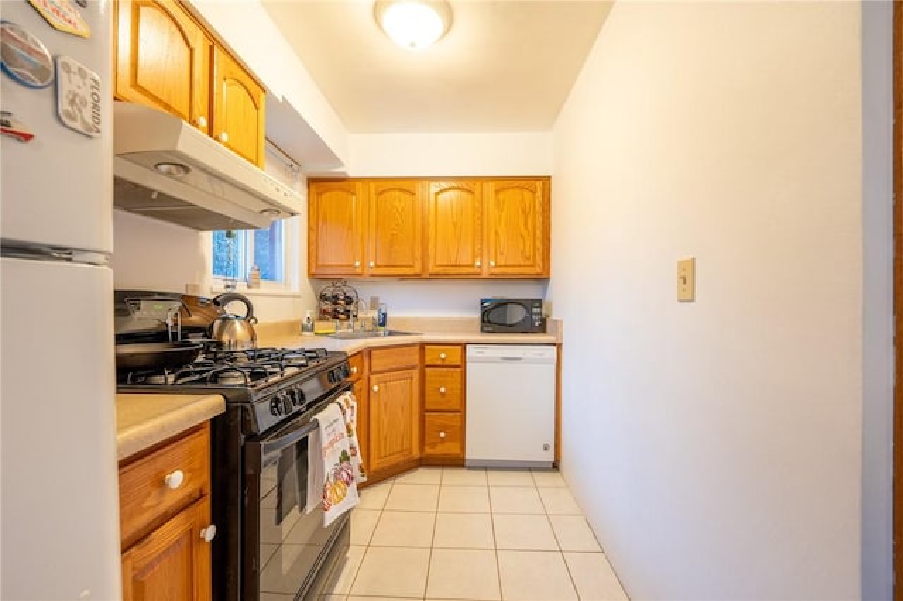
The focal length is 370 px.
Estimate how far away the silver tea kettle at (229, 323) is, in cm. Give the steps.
Edges: (233, 292), (233, 350)
Actual span ≈ 23.1 cm
Apparent span = 350 − 292 = 58 px
Distance = focal length × actual span / apparent span = 370 × 23.1 / 58 = 147.4 cm
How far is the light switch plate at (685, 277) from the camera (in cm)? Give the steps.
Edges: (686, 258), (686, 302)
Actual span ≈ 12.1 cm
Apparent span = 302 − 258 = 44 px
Distance = focal length × actual span / apparent span = 370 × 12.1 / 44 = 101.8 cm
